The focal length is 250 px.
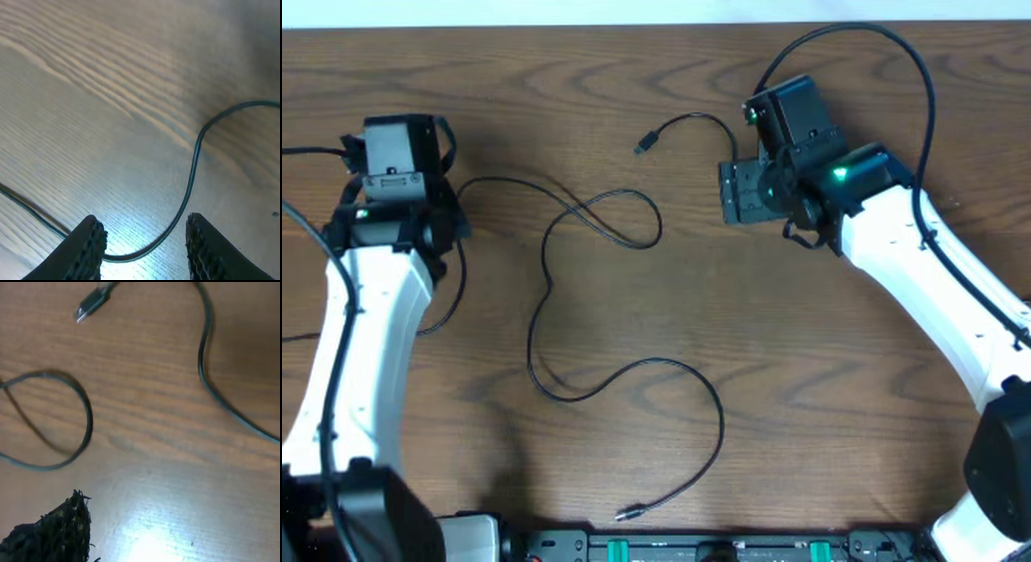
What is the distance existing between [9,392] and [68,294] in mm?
123

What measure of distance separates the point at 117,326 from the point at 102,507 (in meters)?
0.183

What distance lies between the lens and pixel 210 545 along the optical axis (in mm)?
227

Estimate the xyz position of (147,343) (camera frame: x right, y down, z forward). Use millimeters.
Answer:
(8, -80, 256)

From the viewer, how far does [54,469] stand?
276 mm

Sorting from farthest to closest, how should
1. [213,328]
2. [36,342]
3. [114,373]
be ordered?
[36,342], [114,373], [213,328]

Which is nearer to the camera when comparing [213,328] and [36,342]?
[213,328]

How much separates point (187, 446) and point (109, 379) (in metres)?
0.103

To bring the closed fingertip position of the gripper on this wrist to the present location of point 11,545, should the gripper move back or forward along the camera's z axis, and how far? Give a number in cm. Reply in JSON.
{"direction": "back", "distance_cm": 2.6}

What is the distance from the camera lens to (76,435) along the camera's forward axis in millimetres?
271

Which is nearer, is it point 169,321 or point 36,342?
point 169,321

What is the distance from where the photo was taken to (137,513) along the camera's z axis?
0.815ft

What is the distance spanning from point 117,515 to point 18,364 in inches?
7.60

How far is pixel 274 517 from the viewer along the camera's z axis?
21.2 cm

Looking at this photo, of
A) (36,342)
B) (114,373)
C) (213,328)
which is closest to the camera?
(213,328)

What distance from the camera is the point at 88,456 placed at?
266mm

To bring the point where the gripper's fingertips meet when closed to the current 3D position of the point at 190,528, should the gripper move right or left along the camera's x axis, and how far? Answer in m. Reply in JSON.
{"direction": "right", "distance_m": 0.033}

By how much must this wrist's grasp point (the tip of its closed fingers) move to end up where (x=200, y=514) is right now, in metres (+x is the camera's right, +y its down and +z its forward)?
(0.042, 0.052, 0.137)

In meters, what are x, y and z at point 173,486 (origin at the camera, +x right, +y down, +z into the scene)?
(0.033, 0.061, 0.240)

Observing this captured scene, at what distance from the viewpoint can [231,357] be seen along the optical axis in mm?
232

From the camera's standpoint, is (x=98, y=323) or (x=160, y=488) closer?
(x=160, y=488)

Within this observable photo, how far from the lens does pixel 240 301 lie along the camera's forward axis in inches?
9.15

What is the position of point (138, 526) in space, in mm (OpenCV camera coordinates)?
(-1, 101, 247)

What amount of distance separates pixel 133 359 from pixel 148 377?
2.4cm

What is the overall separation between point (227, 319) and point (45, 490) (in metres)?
0.252

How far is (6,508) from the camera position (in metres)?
0.288

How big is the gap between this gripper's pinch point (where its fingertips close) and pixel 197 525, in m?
0.156
